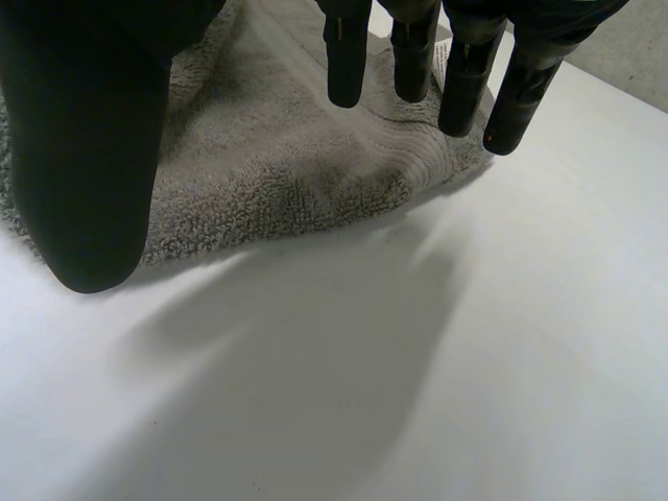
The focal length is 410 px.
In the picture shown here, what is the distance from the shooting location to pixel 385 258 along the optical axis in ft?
0.654

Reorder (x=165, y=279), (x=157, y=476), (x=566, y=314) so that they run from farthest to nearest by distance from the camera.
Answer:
1. (x=566, y=314)
2. (x=165, y=279)
3. (x=157, y=476)

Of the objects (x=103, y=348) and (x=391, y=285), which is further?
(x=391, y=285)

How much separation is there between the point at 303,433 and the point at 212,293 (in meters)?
0.062

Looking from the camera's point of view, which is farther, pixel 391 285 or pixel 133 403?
pixel 391 285

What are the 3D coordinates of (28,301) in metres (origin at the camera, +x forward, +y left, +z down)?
(0.138, 0.102, 0.018)

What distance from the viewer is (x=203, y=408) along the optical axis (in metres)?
0.131

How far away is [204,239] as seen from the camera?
16.9 centimetres

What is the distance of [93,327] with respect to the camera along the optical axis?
0.453 ft

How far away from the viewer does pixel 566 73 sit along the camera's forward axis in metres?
0.535

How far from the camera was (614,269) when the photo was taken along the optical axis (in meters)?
0.251

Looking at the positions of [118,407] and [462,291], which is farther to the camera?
[462,291]

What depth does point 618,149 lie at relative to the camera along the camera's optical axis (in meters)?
0.392

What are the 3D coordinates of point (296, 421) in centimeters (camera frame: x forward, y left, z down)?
(13.6, 1.1, 5.8)

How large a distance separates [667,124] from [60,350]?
2.189 ft

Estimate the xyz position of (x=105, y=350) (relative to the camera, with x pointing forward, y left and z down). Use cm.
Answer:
(13.4, 7.4, 3.4)

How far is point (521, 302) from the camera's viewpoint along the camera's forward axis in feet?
0.679

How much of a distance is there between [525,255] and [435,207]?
5.8cm

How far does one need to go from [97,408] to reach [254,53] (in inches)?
9.79

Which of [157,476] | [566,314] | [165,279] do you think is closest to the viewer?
[157,476]

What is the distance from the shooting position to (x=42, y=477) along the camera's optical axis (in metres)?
0.108

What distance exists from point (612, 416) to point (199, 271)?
0.610 feet

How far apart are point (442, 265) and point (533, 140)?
204mm
